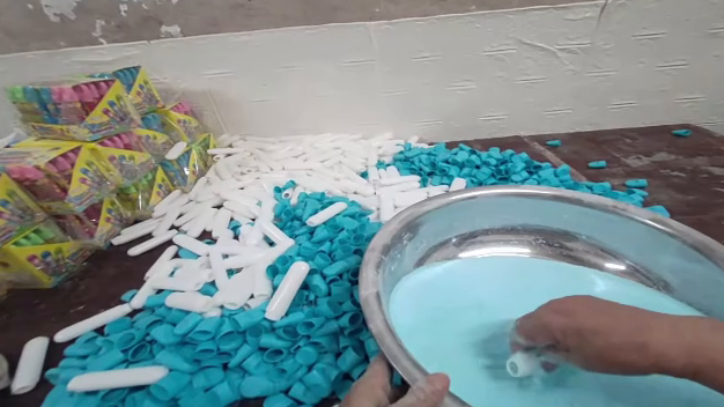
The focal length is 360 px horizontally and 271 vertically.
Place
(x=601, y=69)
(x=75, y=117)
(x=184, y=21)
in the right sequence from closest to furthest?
(x=75, y=117), (x=184, y=21), (x=601, y=69)

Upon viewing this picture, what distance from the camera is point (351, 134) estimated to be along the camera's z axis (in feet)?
3.029

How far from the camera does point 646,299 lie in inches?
15.58

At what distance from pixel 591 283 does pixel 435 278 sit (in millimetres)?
178

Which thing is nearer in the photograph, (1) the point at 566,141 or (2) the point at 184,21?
(2) the point at 184,21

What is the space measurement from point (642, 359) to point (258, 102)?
2.868ft

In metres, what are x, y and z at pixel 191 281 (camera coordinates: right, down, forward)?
(-0.229, 0.138, 0.500)

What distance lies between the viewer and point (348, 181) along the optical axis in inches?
28.71

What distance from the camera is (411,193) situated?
0.678 meters

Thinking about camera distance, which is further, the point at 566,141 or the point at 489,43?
the point at 566,141

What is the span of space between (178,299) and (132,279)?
0.598ft

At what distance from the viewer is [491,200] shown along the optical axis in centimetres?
49.1

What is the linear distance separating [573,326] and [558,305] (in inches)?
0.98

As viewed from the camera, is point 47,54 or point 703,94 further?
point 703,94

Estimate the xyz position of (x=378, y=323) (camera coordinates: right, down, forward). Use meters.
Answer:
(0.014, 0.137, 0.325)

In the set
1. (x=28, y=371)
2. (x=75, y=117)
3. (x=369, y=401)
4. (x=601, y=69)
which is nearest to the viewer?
(x=369, y=401)

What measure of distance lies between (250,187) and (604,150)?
807 mm

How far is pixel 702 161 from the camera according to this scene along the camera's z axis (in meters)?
0.765

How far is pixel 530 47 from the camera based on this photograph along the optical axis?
30.59 inches

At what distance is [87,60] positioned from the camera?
2.535ft

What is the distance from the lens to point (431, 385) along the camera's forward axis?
266mm

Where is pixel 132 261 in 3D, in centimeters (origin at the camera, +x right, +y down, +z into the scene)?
(-38.3, 12.6, 61.4)

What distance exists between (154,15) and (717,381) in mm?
1029
